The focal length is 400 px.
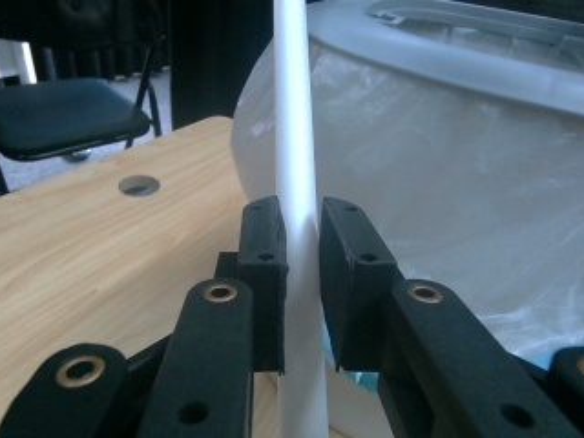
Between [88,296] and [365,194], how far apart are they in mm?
279

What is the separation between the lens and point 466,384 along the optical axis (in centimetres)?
5.5

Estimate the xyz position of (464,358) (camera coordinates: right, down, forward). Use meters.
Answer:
(0.025, 0.020, 0.059)

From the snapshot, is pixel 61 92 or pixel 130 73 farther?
pixel 130 73

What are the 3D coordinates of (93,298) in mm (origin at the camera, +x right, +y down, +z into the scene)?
(-171, 69, 328)

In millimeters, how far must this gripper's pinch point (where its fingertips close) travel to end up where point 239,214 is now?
353

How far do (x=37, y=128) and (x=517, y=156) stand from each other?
1011 millimetres

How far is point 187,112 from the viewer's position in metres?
1.513

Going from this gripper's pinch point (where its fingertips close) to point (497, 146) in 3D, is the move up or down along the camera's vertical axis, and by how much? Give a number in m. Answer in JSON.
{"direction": "up", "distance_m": 0.030}

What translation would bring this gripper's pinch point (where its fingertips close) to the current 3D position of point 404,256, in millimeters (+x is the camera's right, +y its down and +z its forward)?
(42, 8, 47)

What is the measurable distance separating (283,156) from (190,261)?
0.952 ft

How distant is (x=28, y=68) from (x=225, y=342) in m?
1.930

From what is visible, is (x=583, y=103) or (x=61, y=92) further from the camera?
(x=61, y=92)

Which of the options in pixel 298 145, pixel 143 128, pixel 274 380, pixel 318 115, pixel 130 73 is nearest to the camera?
pixel 298 145

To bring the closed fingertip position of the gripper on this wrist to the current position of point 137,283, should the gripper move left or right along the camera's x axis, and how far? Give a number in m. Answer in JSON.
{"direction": "left", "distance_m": 0.143}

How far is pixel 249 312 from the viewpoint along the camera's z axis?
2.67 inches

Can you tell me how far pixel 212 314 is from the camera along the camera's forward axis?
0.218ft

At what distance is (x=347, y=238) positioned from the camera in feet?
0.279

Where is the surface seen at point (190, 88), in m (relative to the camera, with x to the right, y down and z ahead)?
(-0.383, -0.491, 1.460)

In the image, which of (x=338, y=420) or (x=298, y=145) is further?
(x=338, y=420)

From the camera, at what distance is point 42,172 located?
1.368m

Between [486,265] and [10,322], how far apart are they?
33.5cm

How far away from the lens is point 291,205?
0.109 m

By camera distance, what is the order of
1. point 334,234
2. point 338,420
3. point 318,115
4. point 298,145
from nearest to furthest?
point 334,234, point 298,145, point 318,115, point 338,420

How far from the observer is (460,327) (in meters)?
0.066

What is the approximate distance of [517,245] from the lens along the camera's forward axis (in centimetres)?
14.3
